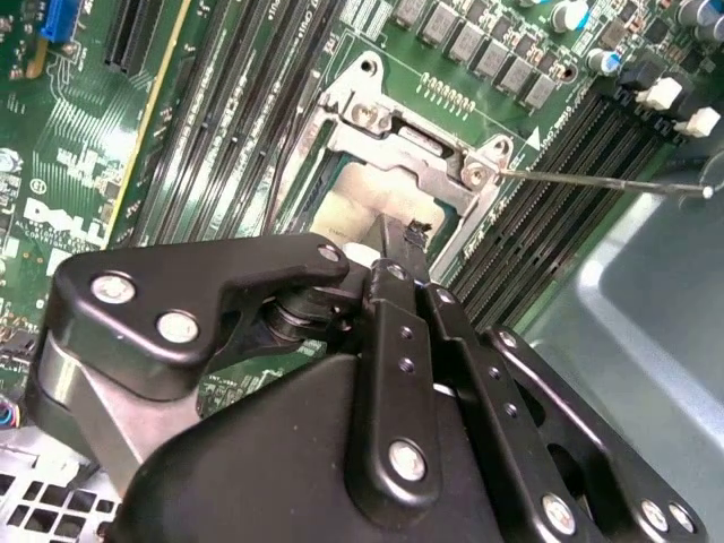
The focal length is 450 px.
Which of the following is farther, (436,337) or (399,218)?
(399,218)

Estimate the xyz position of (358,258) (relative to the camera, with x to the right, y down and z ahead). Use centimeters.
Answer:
(-0.1, -0.3, 13.6)

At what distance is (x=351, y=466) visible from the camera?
0.208 ft

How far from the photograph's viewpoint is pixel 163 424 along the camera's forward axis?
0.065 metres

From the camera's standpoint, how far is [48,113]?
0.143m

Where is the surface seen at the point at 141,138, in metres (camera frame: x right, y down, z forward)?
(-0.059, -0.035, 0.119)

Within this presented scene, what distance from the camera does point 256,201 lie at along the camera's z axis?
0.162 meters

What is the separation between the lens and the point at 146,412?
6.5cm

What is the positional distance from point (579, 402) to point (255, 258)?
0.082 metres

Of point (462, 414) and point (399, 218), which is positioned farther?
point (399, 218)

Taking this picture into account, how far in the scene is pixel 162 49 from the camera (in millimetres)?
138

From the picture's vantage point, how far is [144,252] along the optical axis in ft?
0.257

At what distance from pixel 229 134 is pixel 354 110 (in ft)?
0.140

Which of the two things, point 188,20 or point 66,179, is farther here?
point 66,179

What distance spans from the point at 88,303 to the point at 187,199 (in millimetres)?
102

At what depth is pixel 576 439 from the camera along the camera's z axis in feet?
0.317

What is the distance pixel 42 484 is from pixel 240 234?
0.183 metres
